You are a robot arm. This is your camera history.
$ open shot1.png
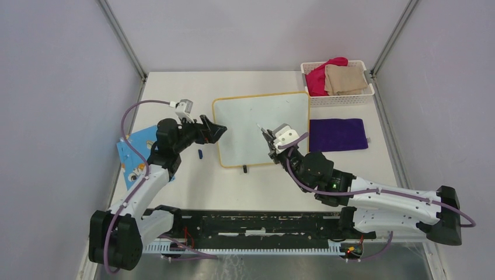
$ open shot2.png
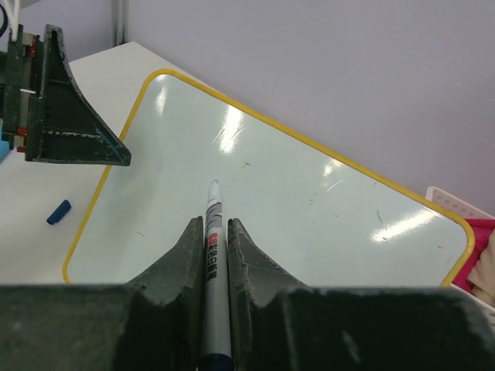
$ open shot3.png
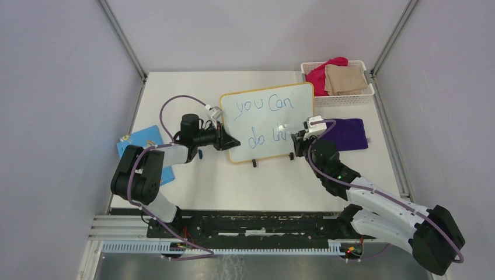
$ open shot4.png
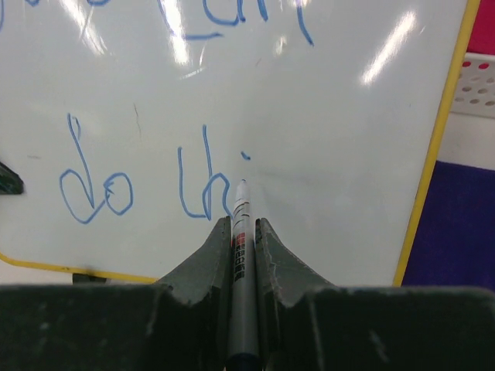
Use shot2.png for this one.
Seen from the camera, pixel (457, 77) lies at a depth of 56.7 cm.
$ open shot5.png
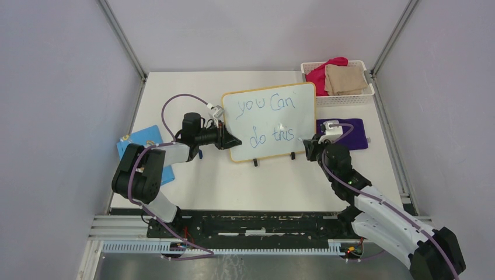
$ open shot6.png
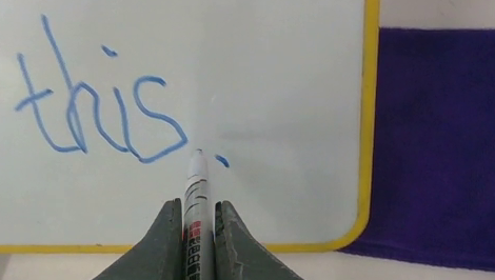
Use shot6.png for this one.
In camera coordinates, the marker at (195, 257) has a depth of 11.2 cm.
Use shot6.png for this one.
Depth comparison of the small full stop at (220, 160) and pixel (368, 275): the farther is pixel (368, 275).
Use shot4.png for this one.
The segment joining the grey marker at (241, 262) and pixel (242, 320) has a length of 2.7 cm.
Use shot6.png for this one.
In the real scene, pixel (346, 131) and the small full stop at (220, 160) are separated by 6.0 cm, point to point.
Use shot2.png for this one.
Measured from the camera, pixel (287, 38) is 66.5 cm away.
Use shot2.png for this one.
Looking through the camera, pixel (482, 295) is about 50.0 cm away.
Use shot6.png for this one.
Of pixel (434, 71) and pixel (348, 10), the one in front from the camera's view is pixel (348, 10).
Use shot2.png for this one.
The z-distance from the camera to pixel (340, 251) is 32.1 cm.
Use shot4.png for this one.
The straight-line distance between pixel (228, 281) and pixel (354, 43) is 16.0 cm.
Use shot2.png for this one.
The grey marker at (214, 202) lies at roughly 16.8 cm from the camera.
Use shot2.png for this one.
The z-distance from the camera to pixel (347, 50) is 62.4 cm.
